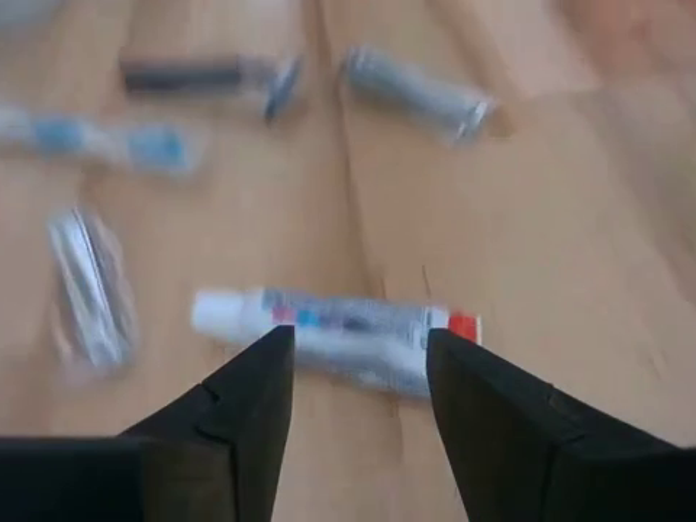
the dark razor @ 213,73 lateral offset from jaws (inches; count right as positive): -3.0
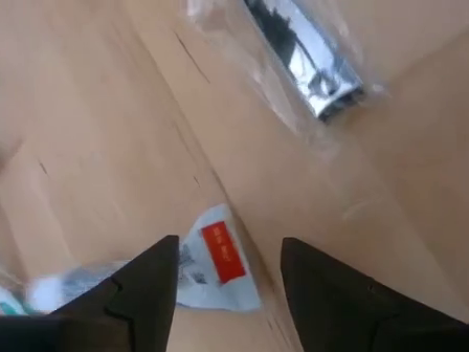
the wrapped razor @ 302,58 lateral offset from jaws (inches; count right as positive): +0.7
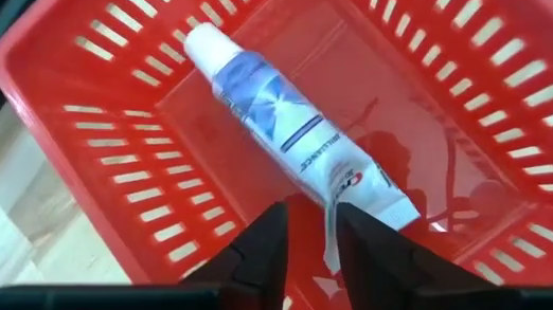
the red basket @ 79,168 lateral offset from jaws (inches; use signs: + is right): -2.5
